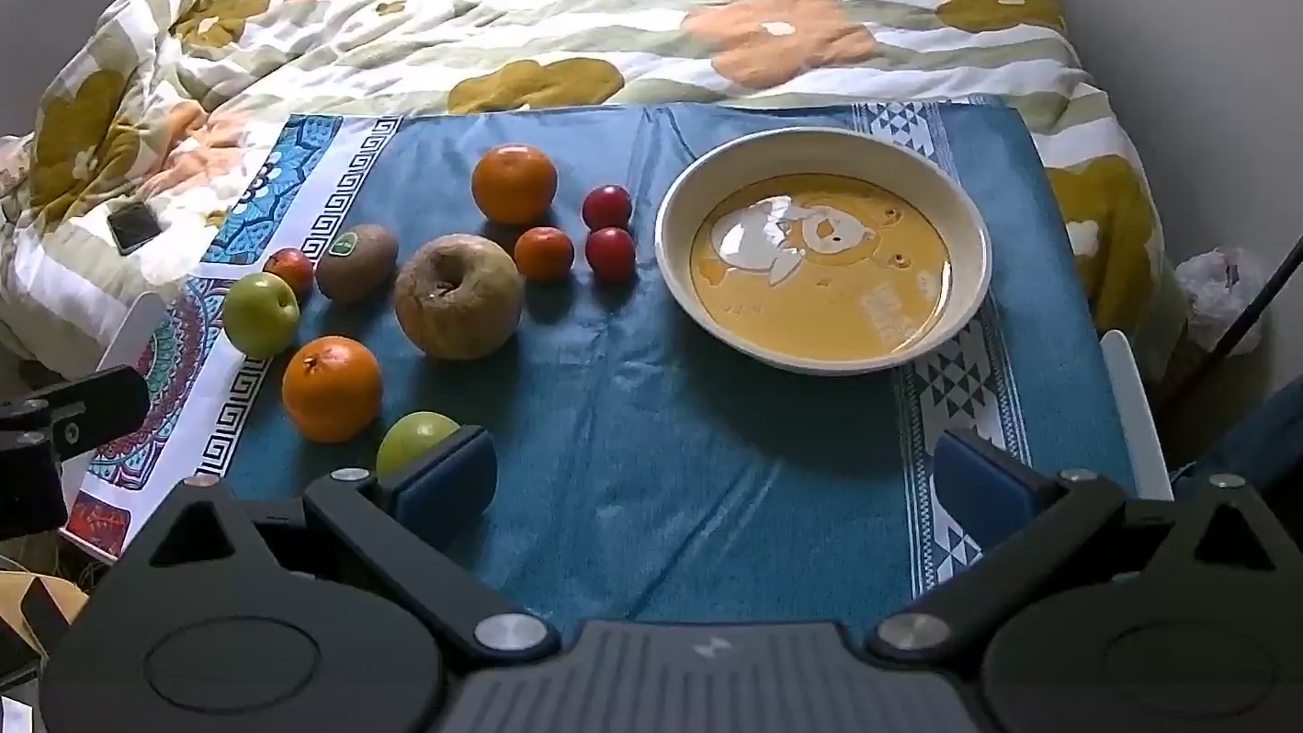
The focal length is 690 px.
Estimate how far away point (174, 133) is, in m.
0.889
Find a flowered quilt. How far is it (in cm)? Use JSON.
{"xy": [774, 10], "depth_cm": 102.2}
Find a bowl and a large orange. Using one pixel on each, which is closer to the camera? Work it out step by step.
Bowl: pixel (738, 164), depth ≈ 45.7 cm
Large orange: pixel (330, 384), depth ≈ 32.0 cm
Depths: 32.0 < 45.7
Answer: large orange
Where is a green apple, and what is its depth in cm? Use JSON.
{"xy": [258, 314], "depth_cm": 35.9}
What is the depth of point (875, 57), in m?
0.939
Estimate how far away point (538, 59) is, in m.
0.961
